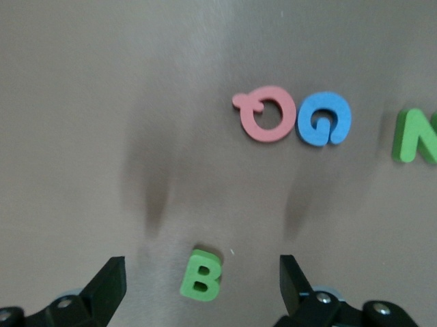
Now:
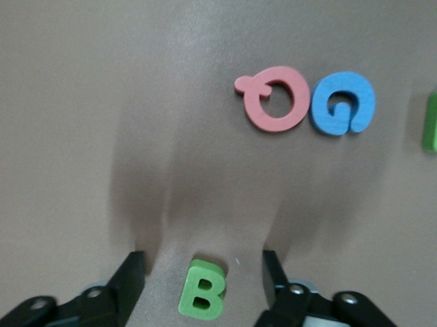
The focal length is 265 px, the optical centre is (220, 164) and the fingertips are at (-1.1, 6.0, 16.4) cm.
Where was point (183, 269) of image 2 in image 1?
[185, 257]
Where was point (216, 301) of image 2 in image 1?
[213, 285]
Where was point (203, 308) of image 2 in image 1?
[201, 291]
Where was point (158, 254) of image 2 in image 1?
[163, 244]
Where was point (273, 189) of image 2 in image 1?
[264, 190]
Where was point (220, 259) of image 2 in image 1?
[217, 249]
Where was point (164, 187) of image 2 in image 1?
[170, 186]
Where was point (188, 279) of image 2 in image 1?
[189, 266]
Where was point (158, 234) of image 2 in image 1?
[163, 226]
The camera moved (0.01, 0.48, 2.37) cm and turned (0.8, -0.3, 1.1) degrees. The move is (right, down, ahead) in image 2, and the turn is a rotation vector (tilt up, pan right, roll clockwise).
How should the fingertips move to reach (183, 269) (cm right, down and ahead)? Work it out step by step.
Same point in image 1: (185, 257)
Lens distortion: small
Corrected for the turn = (185, 257) rotated by (-0.8, 0.3, -1.1) degrees = (188, 262)
Disparity in y = 262 - 269 = -7 px, too small to triangulate
Estimated depth ≈ 15.6 cm
Right of the camera = (x - centre x) × depth / focal length = (183 - 220) × 15.6 / 265 = -2.2 cm
Down from the camera = (y - centre y) × depth / focal length = (269 - 164) × 15.6 / 265 = 6.2 cm
Offset = (right, down, depth) - fingertips = (-2.2, 6.2, 15.6) - (-1.1, 6.0, 16.4) = (-1.1, 0.2, -0.8) cm
Between the fingers? yes
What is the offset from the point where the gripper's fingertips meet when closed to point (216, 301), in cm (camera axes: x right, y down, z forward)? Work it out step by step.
Same point in image 1: (213, 285)
Lens distortion: small
Corrected for the turn = (213, 285) rotated by (-0.8, 0.3, -1.1) degrees = (217, 290)
Disparity in y = 290 - 301 = -11 px
Pixels from centre = 290 - 164 = 126 px
Depth = (focal length × move down - pixels from centre × move ahead) / disparity = (265 × 0.48 - 126 × 2.37) / (-11) = (127.2 - 298.62) / (-11) = -171.42 / (-11) = 15.6 cm
Right of the camera = (x - centre x) × depth / focal length = (216 - 220) × 15.6 / 265 = -0.2 cm
Down from the camera = (y - centre y) × depth / focal length = (301 - 164) × 15.6 / 265 = 8.1 cm
Offset = (right, down, depth) - fingertips = (-0.2, 8.1, 15.6) - (-1.1, 6.0, 16.4) = (0.9, 2.1, -0.8) cm
Between the fingers? no
